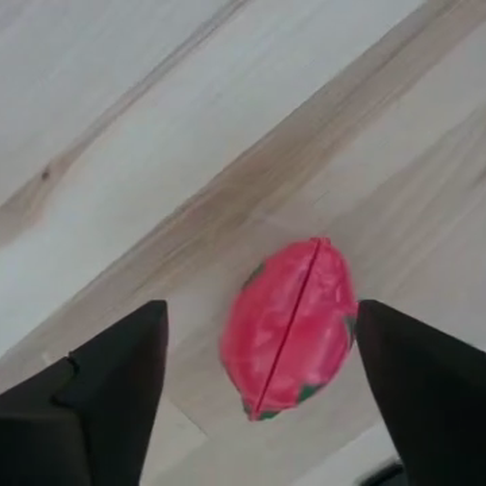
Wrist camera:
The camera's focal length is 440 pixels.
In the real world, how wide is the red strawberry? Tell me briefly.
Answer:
Best guess: 5.5 centimeters.
